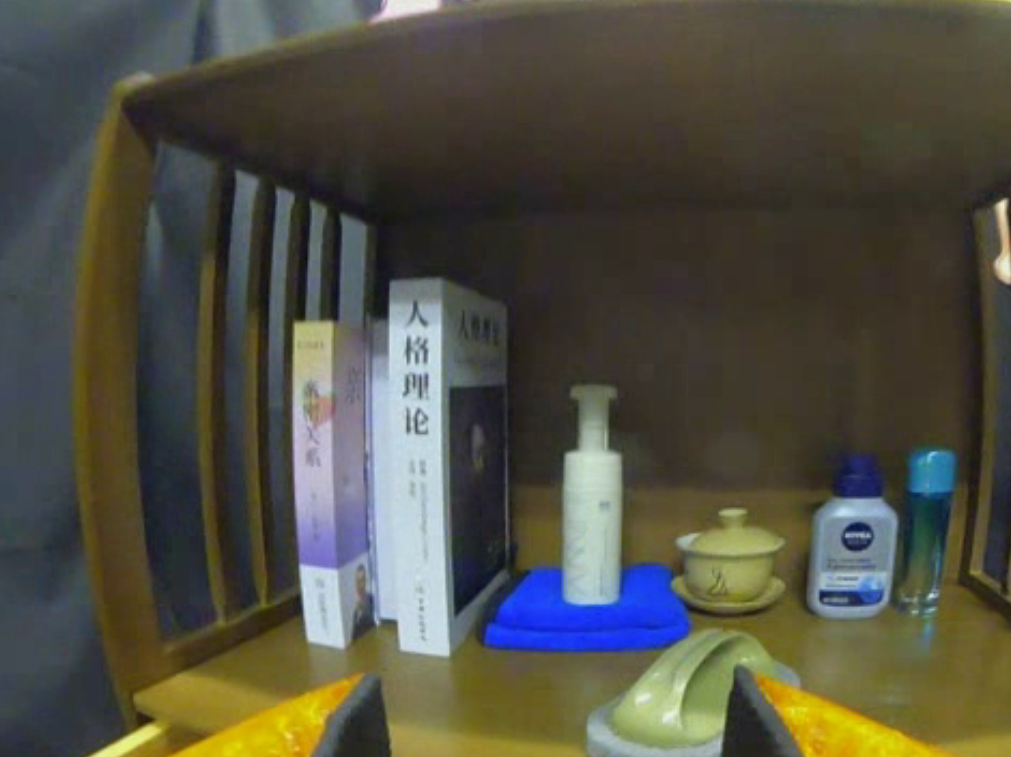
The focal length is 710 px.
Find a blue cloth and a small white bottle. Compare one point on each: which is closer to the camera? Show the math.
Blue cloth: at (642, 620), depth ≈ 43.8 cm
Small white bottle: at (594, 480), depth ≈ 49.2 cm
Depths: 43.8 < 49.2
Closer to the camera: blue cloth
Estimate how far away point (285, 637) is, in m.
0.427
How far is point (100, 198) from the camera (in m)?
0.289
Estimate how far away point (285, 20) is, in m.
1.032
